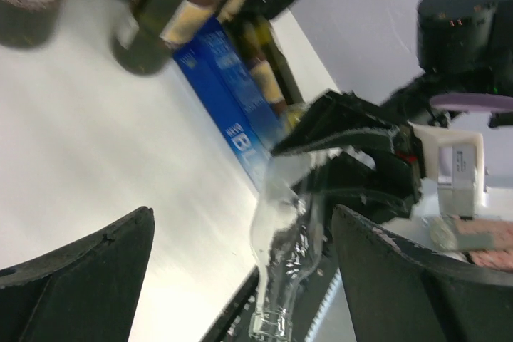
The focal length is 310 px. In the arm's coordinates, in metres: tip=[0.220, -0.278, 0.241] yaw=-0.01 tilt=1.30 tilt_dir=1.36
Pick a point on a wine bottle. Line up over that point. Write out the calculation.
Wine bottle: at (17, 21)
Going straight down, the gripper lands at: (118, 252)
Offset right in the picture ≈ -0.129 m
Offset up in the picture ≈ 0.192 m
Picture right, in the arm's axes = (cos(yaw), sin(yaw)) = (cos(-0.01), sin(-0.01)) = (1.000, -0.010)
Picture up, in the arm's axes = (-sin(yaw), cos(yaw)) = (0.010, 1.000)
Move = offset right × picture right + offset up × picture up = -0.129 × (1.000, -0.010) + 0.192 × (0.010, 1.000) = (-0.127, 0.193) m
New position = tip + move = (0.220, -0.278) + (-0.127, 0.193) = (0.093, -0.085) m
Distance to move = √((-0.127)² + 0.193²) = 0.231 m
Lined up before moving (within 0.02 m)? 0.231 ≥ 0.02, so no
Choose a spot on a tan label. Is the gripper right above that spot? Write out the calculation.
Tan label: at (262, 74)
Going straight down, the gripper lands at: (118, 252)
Offset right in the picture ≈ 0.155 m
Offset up in the picture ≈ 0.259 m
Picture right, in the arm's axes = (cos(yaw), sin(yaw)) = (cos(-0.01), sin(-0.01)) = (1.000, -0.010)
Picture up, in the arm's axes = (-sin(yaw), cos(yaw)) = (0.010, 1.000)
Move = offset right × picture right + offset up × picture up = 0.155 × (1.000, -0.010) + 0.259 × (0.010, 1.000) = (0.158, 0.257) m
New position = tip + move = (0.220, -0.278) + (0.158, 0.257) = (0.378, -0.021) m
Distance to move = √(0.158² + 0.257²) = 0.302 m
Lined up (within 0.02 m)? 0.302 ≥ 0.02, so no
